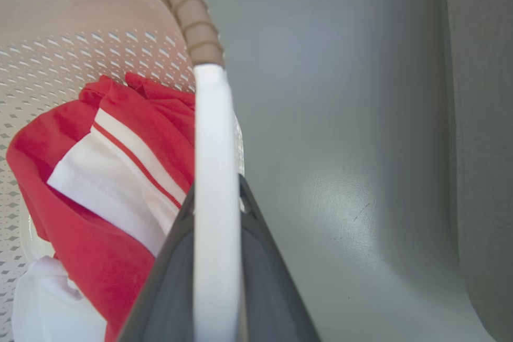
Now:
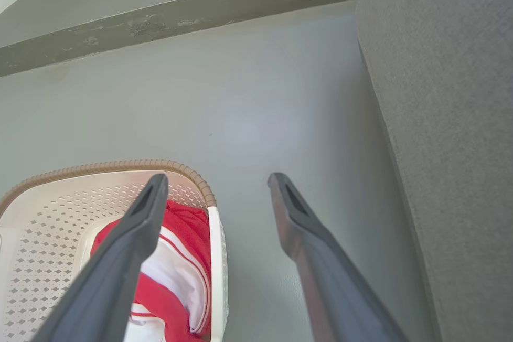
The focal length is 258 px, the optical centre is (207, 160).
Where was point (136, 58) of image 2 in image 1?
out of view
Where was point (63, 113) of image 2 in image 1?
out of view
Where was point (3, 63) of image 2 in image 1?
out of view
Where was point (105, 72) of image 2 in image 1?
out of view
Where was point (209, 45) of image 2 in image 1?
out of view
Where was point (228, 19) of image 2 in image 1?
out of view
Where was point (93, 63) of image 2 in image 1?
out of view
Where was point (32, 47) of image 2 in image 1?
out of view
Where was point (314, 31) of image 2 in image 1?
out of view
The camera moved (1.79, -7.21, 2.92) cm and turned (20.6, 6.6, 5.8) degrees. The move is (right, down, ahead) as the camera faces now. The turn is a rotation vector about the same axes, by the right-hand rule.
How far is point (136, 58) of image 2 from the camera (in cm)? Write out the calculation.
In image 1: out of view, so can't triangulate
Depth ≈ 55.9 cm
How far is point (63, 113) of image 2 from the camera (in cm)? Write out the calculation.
In image 1: out of view, so can't triangulate
Depth ≈ 55.1 cm
